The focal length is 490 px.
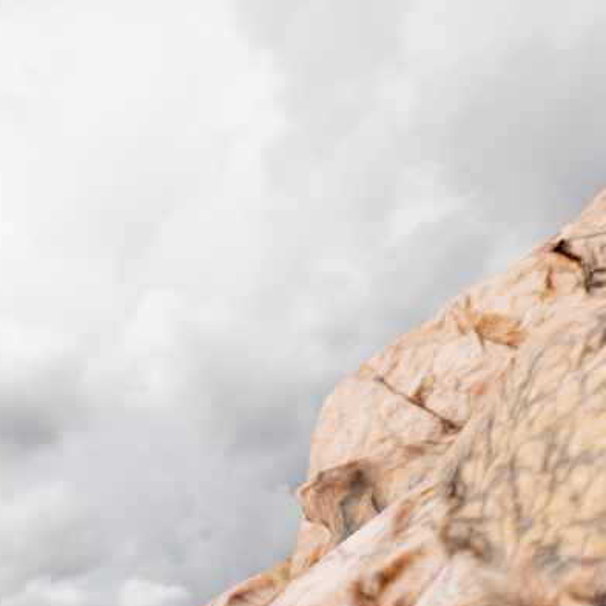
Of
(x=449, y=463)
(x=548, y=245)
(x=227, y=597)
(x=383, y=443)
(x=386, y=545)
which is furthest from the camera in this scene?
(x=383, y=443)

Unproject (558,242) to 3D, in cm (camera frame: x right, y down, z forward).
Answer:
(1523, -323, 3193)

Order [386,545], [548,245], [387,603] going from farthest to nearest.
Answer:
[548,245] > [386,545] > [387,603]

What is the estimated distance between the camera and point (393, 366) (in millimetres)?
40081

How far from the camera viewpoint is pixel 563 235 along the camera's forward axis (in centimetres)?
3231

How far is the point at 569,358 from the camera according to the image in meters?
12.3

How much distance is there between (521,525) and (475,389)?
74.5 feet

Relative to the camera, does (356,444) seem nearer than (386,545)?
No

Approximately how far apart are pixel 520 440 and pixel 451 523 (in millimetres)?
2689

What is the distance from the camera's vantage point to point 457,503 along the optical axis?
12969 mm

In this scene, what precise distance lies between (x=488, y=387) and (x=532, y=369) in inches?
759

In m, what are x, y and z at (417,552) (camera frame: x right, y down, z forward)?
(2.81, 6.24, 11.73)

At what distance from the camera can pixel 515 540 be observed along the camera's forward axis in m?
10.4

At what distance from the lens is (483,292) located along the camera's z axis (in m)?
33.5

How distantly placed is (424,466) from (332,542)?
9710mm

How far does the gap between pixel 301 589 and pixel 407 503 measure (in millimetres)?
4068

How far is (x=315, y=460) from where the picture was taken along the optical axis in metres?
38.2

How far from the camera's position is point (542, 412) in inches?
464

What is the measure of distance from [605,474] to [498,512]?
8.74ft

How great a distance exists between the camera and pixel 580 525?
9.32 m

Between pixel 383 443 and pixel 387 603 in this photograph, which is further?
pixel 383 443

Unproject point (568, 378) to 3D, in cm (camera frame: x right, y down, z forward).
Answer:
(608, 186, 1182)

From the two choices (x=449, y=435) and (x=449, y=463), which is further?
(x=449, y=435)
